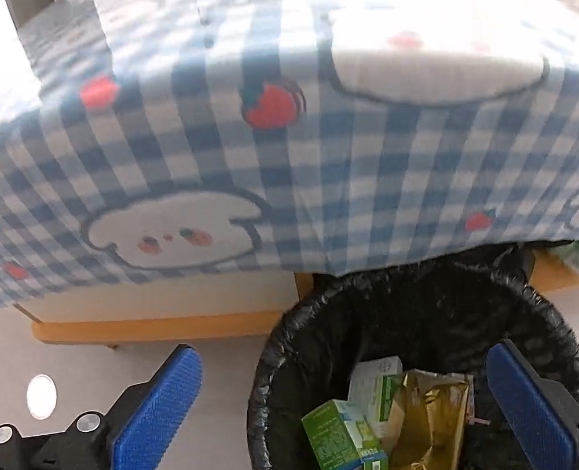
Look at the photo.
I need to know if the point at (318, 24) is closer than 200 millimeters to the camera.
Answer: Yep.
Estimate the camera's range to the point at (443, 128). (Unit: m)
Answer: 0.153 meters.
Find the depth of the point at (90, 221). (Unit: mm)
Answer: 194 millimeters.
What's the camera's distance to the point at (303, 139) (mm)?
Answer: 157 millimeters.
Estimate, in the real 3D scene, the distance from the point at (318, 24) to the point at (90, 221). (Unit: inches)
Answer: 6.6 inches.
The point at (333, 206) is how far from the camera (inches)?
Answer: 7.7 inches.
